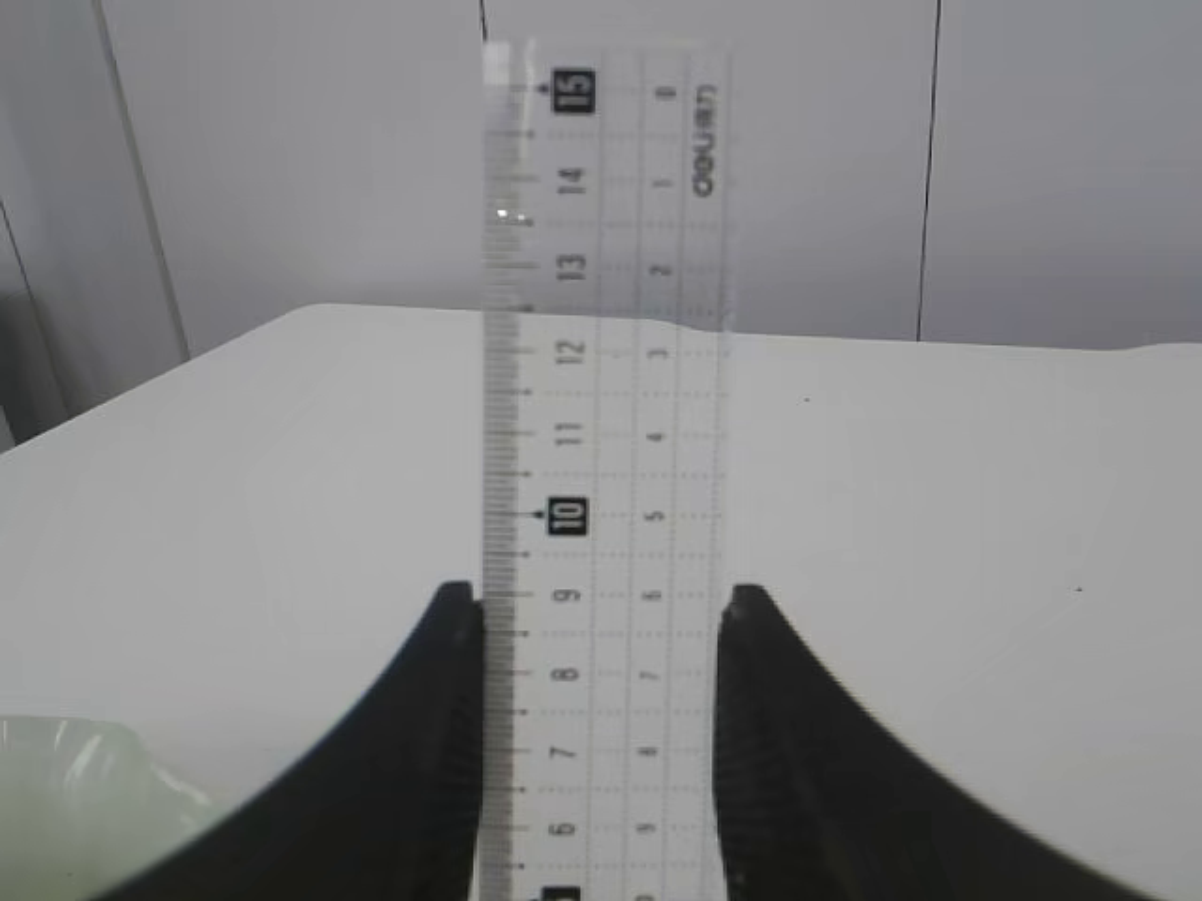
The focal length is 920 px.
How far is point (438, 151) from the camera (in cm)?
92.7
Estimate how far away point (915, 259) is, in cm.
82.3
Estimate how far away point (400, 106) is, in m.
0.917
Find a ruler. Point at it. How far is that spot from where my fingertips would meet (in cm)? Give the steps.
Where the fingertips would meet: at (595, 607), depth ≈ 12.1 cm
Ruler: at (607, 145), depth ≈ 10.3 cm
Forward = object depth − fingertip depth = 10.3 − 12.1 = -1.8 cm
Right of the fingertips ≈ 0.1 cm
Down from the fingertips ≈ -5.5 cm
Straight-line distance = √(forward² + right² + down²) = √((-1.8)² + 0.1² + (-5.5)²) = 5.8 cm
